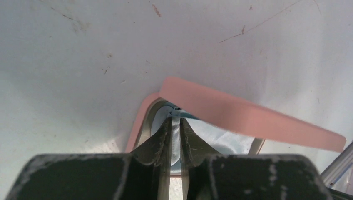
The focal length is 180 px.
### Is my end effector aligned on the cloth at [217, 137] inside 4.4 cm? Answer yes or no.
no

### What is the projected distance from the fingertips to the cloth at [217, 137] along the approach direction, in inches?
0.3 in

